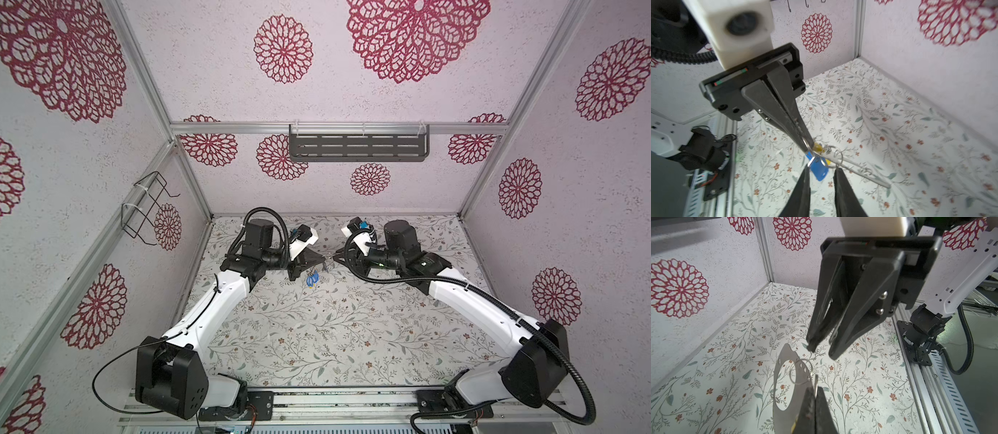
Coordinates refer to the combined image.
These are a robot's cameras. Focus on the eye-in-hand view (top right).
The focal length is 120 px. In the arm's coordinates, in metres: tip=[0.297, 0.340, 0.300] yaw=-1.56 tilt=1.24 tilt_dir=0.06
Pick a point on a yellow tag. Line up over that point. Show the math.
Yellow tag: at (817, 147)
Spot straight below the gripper: (839, 212)
Error right in the image: about -0.007 m
Error up in the image: about 0.030 m
Image right, in the arm's axes = (cos(yaw), sin(yaw)) = (cos(-1.56), sin(-1.56)) = (0.011, -1.000)
Image up, in the arm's axes = (-sin(yaw), cos(yaw)) = (1.000, 0.011)
Move = error right * image right + error up * image up = -0.007 * (0.011, -1.000) + 0.030 * (1.000, 0.011) = (0.030, 0.007) m
Goal = tip + move = (0.297, 0.340) + (0.030, 0.007) = (0.327, 0.347) m
Length of the move = sqrt(0.030^2 + 0.007^2) = 0.031 m
Lined up to begin with (within 0.02 m)? 0.031 >= 0.02, so no
